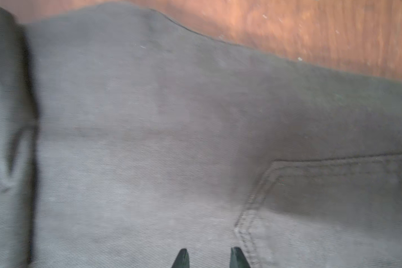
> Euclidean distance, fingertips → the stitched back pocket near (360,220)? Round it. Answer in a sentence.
The fingertips are 5 inches from the stitched back pocket near (360,220).
